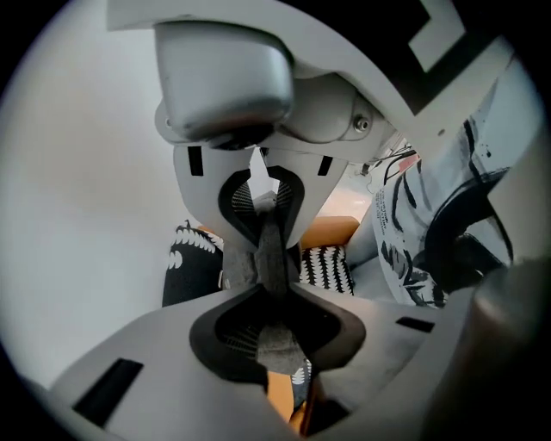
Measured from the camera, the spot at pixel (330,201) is 1.400 m away.
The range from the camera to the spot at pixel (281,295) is 0.075 m.
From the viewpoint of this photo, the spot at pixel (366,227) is 0.450 m away.
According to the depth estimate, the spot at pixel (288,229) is 0.115 m from the camera.
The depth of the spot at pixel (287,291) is 0.076 m.
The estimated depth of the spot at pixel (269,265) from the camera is 0.082 m.
